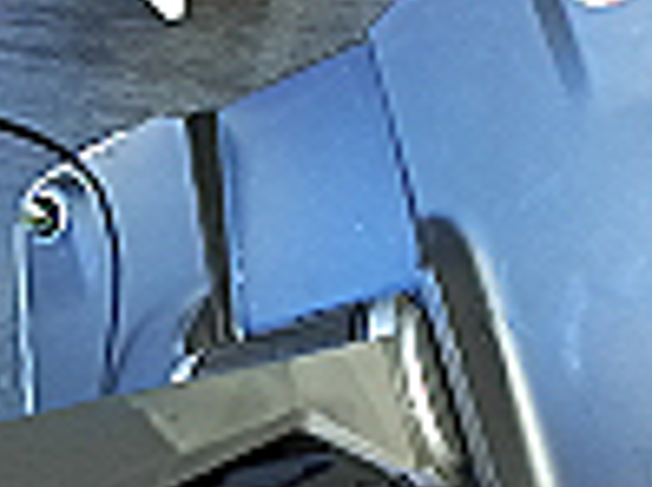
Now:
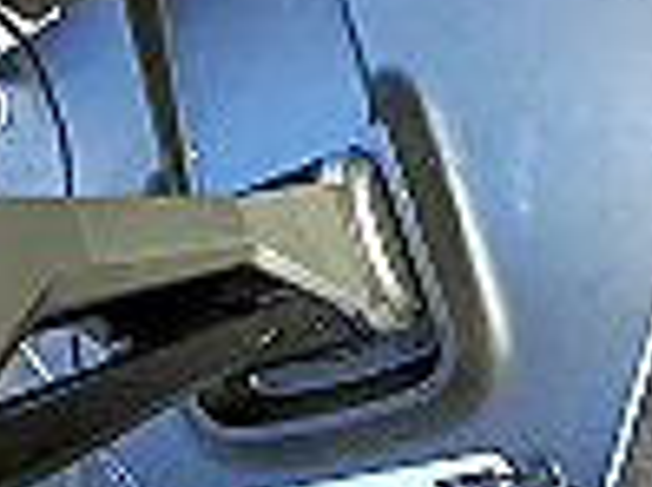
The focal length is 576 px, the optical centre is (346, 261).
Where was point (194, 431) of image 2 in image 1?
out of view
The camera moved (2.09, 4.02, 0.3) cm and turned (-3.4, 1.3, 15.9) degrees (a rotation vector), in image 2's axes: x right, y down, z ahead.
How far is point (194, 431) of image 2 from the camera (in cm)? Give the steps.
Match in image 1: out of view, so can't triangulate
Depth by eye ≈ 49.5 cm
